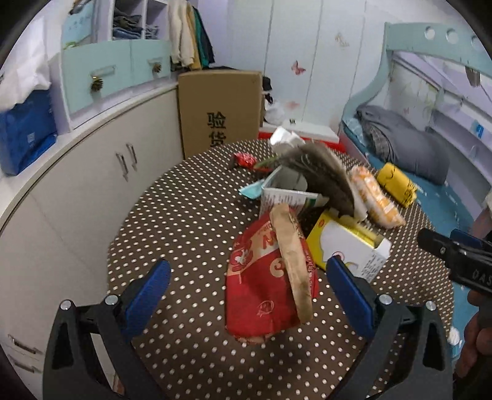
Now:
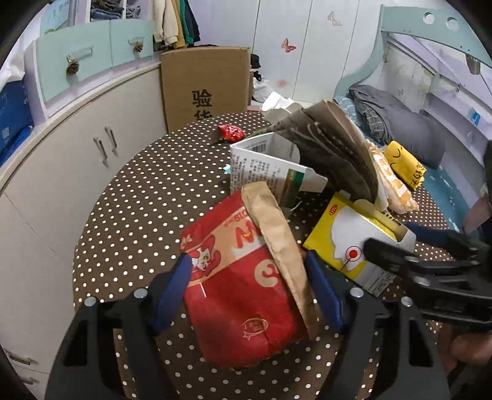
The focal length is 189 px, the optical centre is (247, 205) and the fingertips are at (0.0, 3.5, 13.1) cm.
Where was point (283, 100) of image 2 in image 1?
[287, 134]
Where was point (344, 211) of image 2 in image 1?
[330, 224]
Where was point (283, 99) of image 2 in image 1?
[287, 133]
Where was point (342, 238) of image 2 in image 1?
[329, 246]
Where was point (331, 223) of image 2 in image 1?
[320, 233]
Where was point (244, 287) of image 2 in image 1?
[263, 276]
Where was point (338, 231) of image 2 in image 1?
[325, 240]
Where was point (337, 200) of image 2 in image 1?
[324, 216]
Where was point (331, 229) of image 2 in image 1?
[320, 238]
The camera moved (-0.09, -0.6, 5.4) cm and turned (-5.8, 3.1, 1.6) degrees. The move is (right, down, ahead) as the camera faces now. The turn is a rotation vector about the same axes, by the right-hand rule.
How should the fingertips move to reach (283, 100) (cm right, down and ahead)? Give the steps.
In image 1: (287, 134)
Lens distortion: too large to triangulate
Estimated depth ~ 19.5 cm
Right of the camera ~ 4.2 cm
Down from the camera ~ -12.3 cm
From the fingertips = (right, down, depth) - fingertips = (4.2, -12.3, 19.5) - (0.0, 3.5, 13.1) = (4.2, -15.8, 6.4) cm
Is that point where the fingertips would close? no
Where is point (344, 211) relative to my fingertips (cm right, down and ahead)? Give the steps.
In image 1: (330, 224)
Lens distortion: too large to triangulate
Estimated depth ~ 14.2 cm
Right of the camera ~ 8.0 cm
Down from the camera ~ 0.5 cm
From the fingertips = (right, down, depth) - fingertips = (8.0, 0.5, 14.2) - (0.0, 3.5, 13.1) = (8.0, -3.0, 1.1) cm
Is that point where the fingertips would close? no
